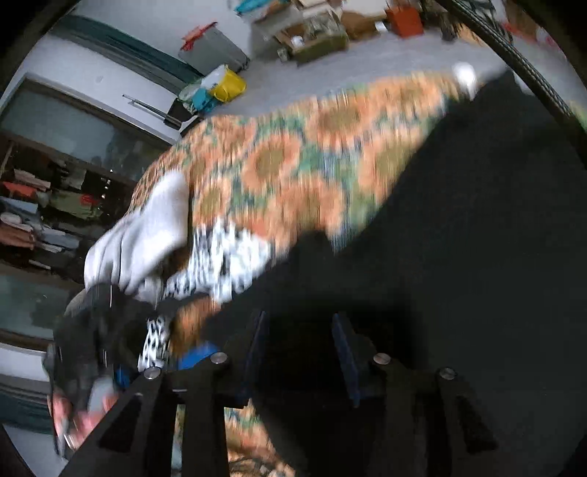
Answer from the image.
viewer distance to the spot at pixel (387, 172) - 0.196 meters
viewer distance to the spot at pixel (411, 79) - 0.196 meters
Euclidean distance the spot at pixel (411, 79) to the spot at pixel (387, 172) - 0.155 meters
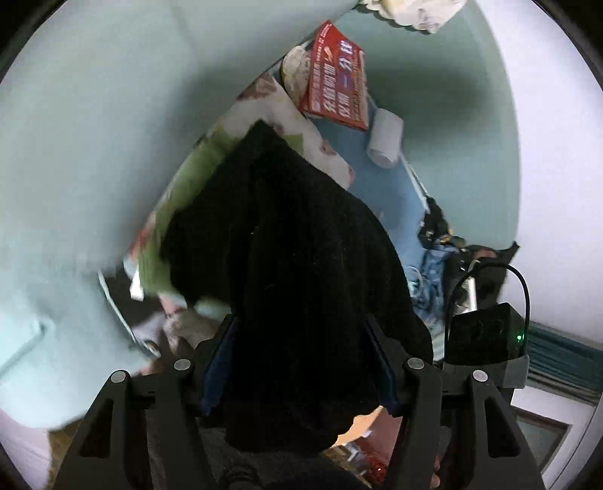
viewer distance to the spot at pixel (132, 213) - 0.233 meters
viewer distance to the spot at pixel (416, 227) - 0.595 meters
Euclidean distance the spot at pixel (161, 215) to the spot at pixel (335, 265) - 0.237 meters
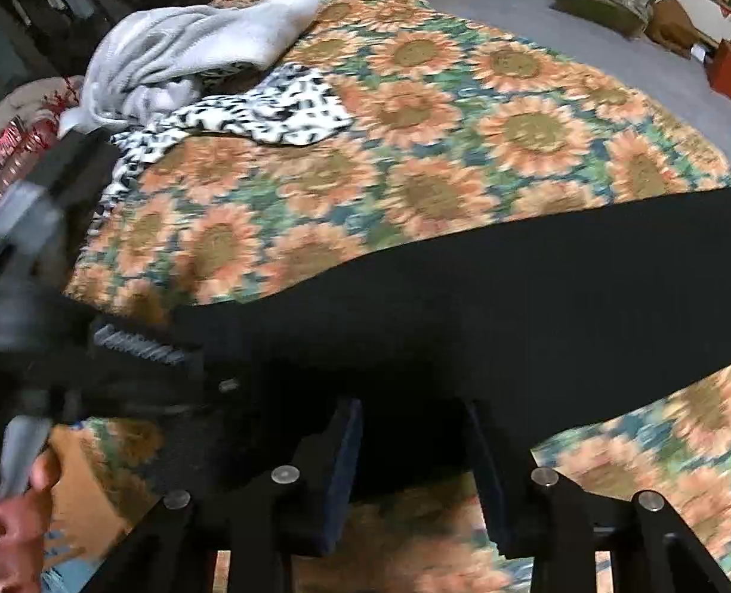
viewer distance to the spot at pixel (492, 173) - 0.220 meters
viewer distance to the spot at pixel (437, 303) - 0.193 meters
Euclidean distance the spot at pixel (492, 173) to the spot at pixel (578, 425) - 0.163 meters
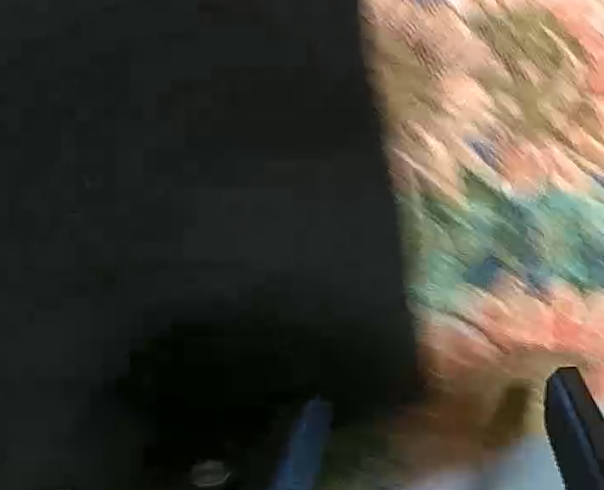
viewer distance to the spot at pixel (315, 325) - 0.131 meters
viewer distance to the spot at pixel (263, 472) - 0.081 meters
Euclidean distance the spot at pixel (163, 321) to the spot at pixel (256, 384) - 0.029 meters
